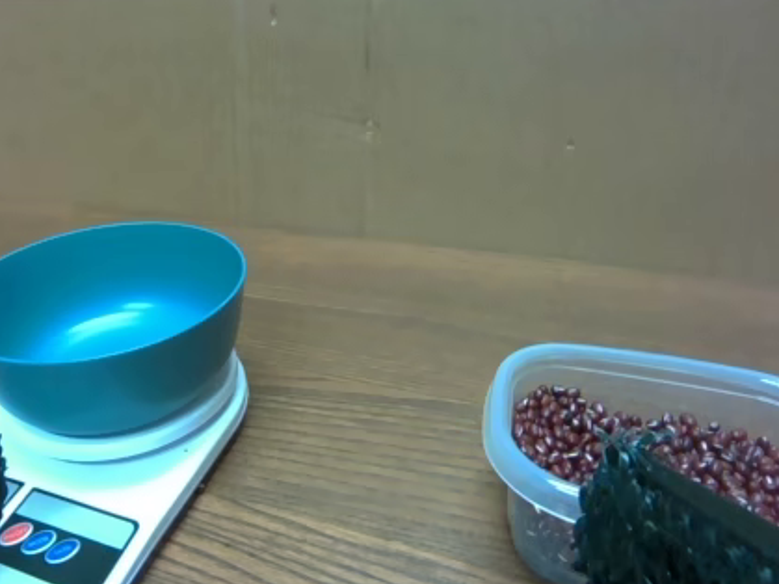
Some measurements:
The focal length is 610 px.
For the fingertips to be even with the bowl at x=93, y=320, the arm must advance 0.290 meters.
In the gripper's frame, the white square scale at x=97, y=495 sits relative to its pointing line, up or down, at 0.170 meters down.
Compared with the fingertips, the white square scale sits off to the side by 0.106 meters to the left.
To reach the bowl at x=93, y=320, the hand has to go left.
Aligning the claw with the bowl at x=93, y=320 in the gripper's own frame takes 0.147 meters to the left and 0.147 meters down.
